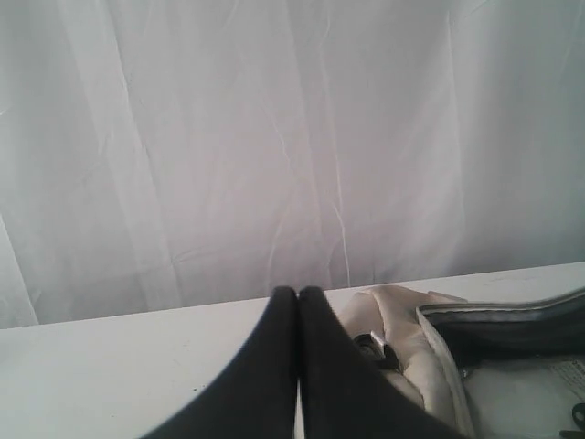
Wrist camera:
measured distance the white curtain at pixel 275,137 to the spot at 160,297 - 37 cm
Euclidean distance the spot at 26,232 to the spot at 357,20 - 67 cm
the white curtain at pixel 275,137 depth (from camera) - 76 cm
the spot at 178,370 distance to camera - 57 cm
